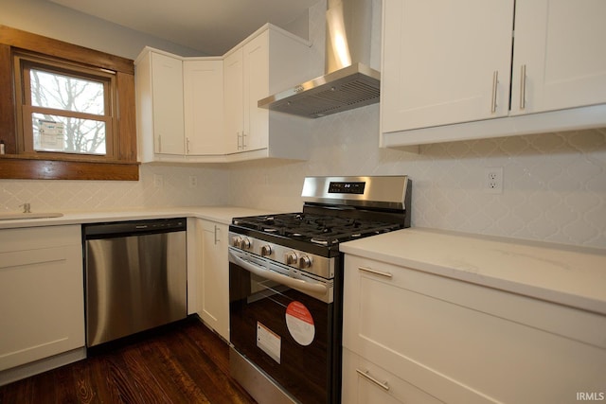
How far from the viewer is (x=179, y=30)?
2482 mm

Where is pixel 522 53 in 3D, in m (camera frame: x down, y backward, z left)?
(-0.49, -0.93, -0.73)

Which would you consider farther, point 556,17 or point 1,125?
point 1,125

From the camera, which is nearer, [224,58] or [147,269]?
[147,269]

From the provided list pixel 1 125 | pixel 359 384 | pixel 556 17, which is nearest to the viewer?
pixel 556 17

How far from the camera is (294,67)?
2.06 m

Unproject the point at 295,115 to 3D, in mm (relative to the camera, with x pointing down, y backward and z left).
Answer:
(-651, -2113, 54)

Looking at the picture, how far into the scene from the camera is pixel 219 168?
307 centimetres

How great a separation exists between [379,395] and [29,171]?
2.69 meters

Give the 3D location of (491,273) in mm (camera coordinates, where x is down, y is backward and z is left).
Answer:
(197, -765, -517)

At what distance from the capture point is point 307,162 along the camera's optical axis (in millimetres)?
2215

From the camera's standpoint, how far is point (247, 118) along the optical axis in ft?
7.10

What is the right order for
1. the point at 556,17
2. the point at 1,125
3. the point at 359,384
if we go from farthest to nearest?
the point at 1,125 > the point at 359,384 > the point at 556,17

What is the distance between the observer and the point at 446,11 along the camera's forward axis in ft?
3.61

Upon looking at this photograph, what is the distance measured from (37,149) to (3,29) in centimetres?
82

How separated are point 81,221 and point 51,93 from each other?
1.23 m

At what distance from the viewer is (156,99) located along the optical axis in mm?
2311

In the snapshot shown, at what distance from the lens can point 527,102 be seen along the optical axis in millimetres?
924

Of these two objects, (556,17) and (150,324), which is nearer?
(556,17)

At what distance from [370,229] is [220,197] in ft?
7.01

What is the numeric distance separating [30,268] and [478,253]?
2304 millimetres

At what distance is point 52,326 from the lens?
1.70m

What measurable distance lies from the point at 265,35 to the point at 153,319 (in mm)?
2188
